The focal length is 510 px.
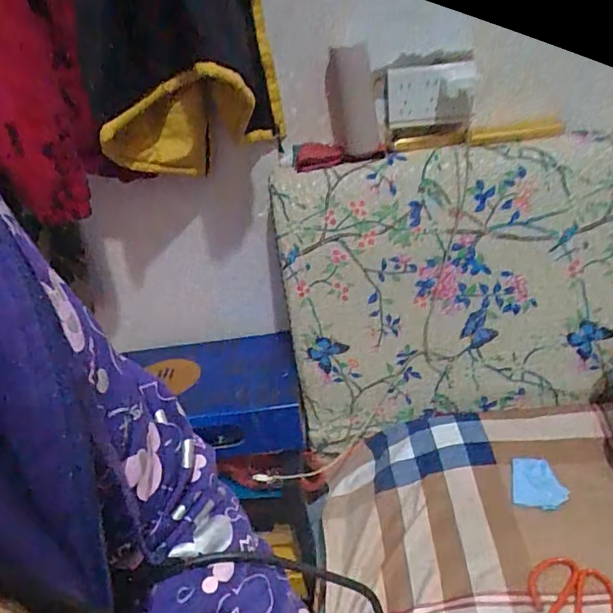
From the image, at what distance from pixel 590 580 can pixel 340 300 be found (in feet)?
1.750

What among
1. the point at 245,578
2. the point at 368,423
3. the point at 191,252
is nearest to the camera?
the point at 245,578

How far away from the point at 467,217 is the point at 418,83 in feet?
0.704

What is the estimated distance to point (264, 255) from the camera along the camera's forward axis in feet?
3.207

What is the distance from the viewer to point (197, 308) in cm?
118.9

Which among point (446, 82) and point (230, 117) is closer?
point (446, 82)

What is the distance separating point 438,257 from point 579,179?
23.6 cm

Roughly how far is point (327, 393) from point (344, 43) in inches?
23.04

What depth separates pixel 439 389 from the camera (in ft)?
3.060

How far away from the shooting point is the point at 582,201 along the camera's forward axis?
2.577 ft

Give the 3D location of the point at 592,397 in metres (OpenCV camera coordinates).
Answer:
(0.496, 0.157, 0.891)

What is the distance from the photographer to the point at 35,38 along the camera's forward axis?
2.444 ft

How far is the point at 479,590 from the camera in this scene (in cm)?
70.3

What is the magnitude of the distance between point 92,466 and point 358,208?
0.675m

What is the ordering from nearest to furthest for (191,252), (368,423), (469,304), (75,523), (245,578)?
(75,523) < (245,578) < (469,304) < (368,423) < (191,252)

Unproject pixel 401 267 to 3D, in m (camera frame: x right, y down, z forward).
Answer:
(0.156, -0.064, 0.845)

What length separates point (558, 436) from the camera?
862 millimetres

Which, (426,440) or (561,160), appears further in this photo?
(426,440)

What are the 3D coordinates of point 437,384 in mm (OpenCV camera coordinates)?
(236, 142, 929)

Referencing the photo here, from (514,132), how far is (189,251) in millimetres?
678

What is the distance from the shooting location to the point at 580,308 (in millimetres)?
832

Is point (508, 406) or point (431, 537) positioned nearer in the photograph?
point (431, 537)

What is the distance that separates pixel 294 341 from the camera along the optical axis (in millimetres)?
945
